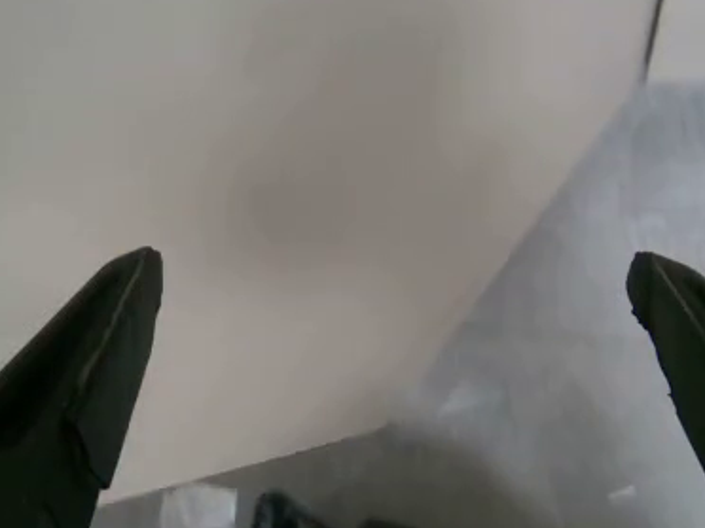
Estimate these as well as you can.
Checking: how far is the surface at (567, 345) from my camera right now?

60.5 cm

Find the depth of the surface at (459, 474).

62.3 cm

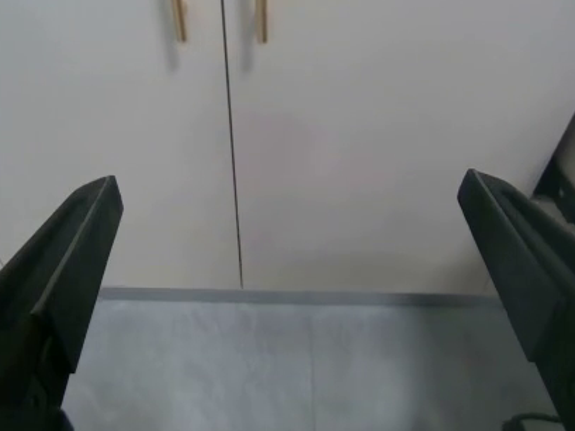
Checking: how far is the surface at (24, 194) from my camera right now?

57.8 cm

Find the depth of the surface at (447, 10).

44.2 cm

